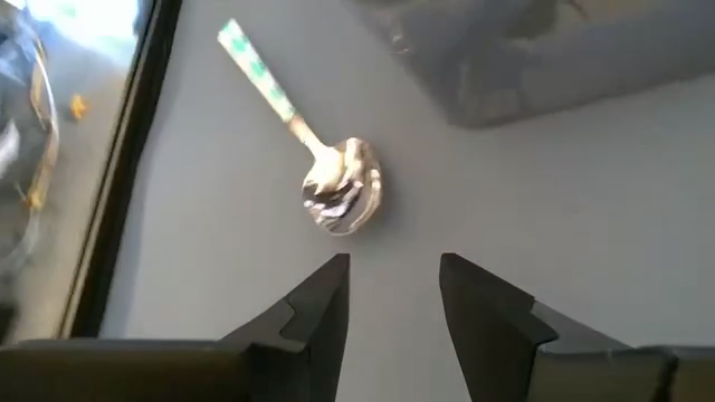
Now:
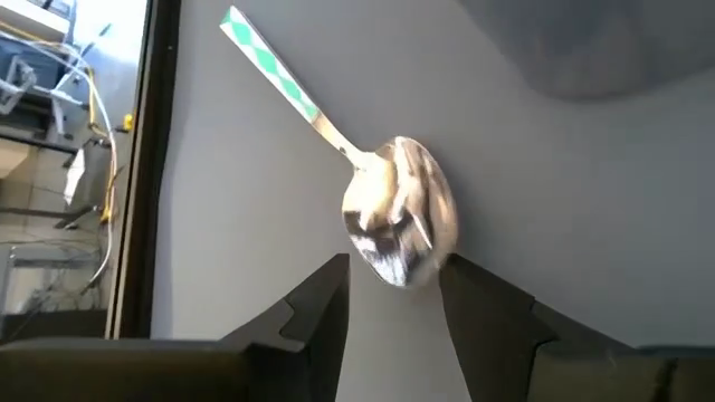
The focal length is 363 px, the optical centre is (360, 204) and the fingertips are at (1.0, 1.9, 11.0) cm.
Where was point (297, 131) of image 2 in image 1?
[271, 131]
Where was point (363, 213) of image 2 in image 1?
[319, 185]
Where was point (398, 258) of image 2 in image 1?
[337, 209]
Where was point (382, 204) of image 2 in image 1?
[334, 179]
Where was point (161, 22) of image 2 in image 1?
[161, 22]
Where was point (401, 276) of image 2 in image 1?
[337, 222]
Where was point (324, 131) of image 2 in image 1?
[295, 129]
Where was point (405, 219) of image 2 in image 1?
[349, 186]
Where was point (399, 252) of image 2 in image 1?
[339, 206]
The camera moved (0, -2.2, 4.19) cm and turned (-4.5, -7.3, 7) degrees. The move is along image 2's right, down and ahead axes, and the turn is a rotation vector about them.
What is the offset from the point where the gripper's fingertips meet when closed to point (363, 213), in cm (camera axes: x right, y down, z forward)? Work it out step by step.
Same point in image 1: (319, 185)
Lens distortion: small
Without the rotation = (319, 185) rotated by (4.5, 7.3, -7) degrees = (361, 159)
Disparity in y = 159 - 213 = -54 px
Pixels from centre = 159 - 204 = -45 px
Depth = (focal length * move down - pixels from centre * move ahead) / disparity = (363 * (-2.2) - (-45) * 4.19) / (-54) = (-798.6 - (-188.55)) / (-54) = -610.05 / (-54) = 11.3 cm
Right of the camera = (x - centre x) * depth / focal length = (363 - 360) * 11.3 / 363 = 0.1 cm
Down from the camera = (y - centre y) * depth / focal length = (213 - 204) * 11.3 / 363 = 0.3 cm
From the fingertips = (right, down, depth) - fingertips = (0.1, 0.3, 11.3) - (1.0, 1.9, 11.0) = (-0.9, -1.6, 0.3) cm
Between the fingers? maybe
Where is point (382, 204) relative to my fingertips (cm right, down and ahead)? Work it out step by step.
Same point in image 1: (334, 179)
Lens distortion: small
Without the rotation = (334, 179) rotated by (4.5, 7.3, -7) degrees = (376, 151)
Disparity in y = 151 - 204 = -53 px
Pixels from centre = 151 - 204 = -53 px
Depth = (focal length * move down - pixels from centre * move ahead) / disparity = (363 * (-2.2) - (-53) * 4.19) / (-53) = (-798.6 - (-222.07)) / (-53) = -576.53 / (-53) = 10.9 cm
Right of the camera = (x - centre x) * depth / focal length = (382 - 360) * 10.9 / 363 = 0.7 cm
Down from the camera = (y - centre y) * depth / focal length = (204 - 204) * 10.9 / 363 = 0.0 cm
From the fingertips = (right, down, depth) - fingertips = (0.7, 0.0, 10.9) - (1.0, 1.9, 11.0) = (-0.3, -1.9, -0.1) cm
Between the fingers? no
